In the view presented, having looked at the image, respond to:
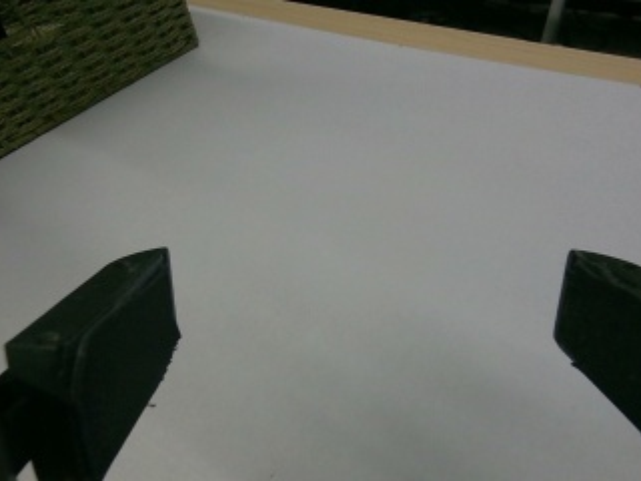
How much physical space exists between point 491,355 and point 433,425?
4.3 centimetres

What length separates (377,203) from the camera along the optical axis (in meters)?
0.271

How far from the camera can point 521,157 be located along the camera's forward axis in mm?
286

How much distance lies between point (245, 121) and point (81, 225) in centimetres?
14.3

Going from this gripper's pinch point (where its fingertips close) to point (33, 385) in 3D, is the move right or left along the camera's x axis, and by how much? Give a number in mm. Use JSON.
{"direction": "left", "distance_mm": 48}

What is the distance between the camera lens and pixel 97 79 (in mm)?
379

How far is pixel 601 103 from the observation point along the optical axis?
12.52 inches

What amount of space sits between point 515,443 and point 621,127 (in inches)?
9.50

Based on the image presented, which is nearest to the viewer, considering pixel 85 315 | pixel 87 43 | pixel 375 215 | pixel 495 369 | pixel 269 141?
pixel 85 315

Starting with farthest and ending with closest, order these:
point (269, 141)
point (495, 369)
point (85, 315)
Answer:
point (269, 141) → point (495, 369) → point (85, 315)

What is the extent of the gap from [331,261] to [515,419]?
0.117m

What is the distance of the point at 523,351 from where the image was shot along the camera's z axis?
198 millimetres

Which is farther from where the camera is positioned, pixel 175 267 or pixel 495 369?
pixel 175 267

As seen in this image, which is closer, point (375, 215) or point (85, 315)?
point (85, 315)

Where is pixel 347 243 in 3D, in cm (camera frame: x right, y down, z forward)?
(1.6, 0.2, 25.1)

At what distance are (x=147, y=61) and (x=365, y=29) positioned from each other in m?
0.224

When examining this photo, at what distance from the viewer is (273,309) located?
22.7cm

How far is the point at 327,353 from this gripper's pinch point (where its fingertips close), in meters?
0.106

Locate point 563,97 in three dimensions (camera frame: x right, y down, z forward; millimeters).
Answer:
(186, -109, 328)

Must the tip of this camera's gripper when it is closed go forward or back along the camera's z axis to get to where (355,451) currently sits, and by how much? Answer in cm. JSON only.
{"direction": "forward", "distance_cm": 6.4}

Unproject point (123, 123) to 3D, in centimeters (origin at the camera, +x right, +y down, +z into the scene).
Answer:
(-16.4, -9.7, 36.2)

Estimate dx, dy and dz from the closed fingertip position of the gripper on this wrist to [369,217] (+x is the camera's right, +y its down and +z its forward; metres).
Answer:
(0.019, -0.020, 0.151)

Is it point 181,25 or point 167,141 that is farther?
point 181,25

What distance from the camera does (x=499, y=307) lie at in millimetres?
214

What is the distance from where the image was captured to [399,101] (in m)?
0.346

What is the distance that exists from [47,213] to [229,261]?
143mm

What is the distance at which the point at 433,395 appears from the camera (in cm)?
18.9
